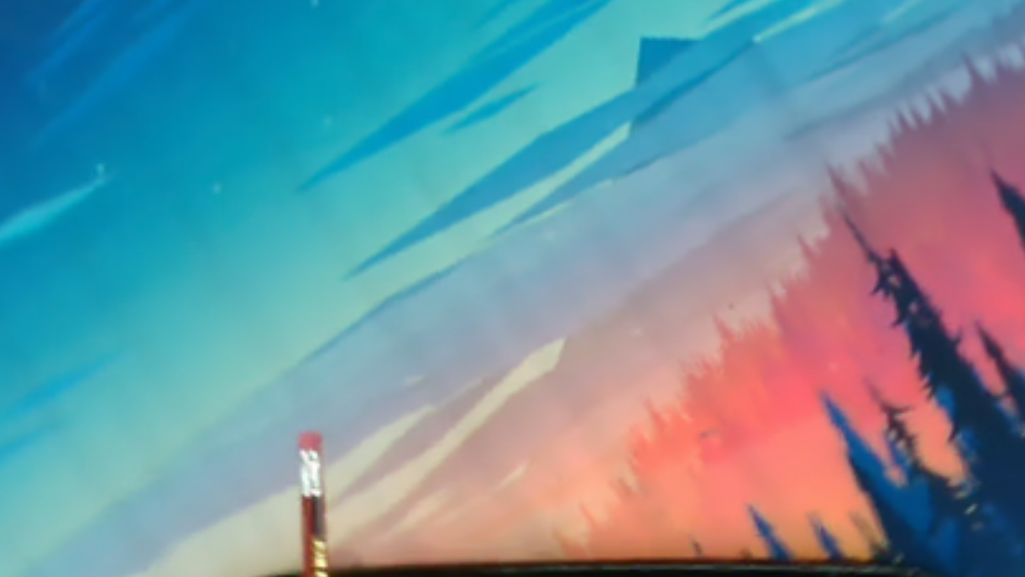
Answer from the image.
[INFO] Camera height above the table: 41 centimetres
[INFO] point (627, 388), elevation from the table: 0 centimetres
